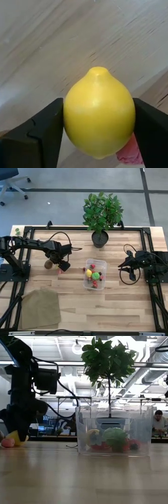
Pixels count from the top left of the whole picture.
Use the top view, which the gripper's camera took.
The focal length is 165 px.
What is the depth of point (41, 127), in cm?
6.6
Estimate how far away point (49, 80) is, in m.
0.111
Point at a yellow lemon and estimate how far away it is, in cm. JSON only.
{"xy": [99, 112], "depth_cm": 8.4}
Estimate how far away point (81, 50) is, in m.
0.105
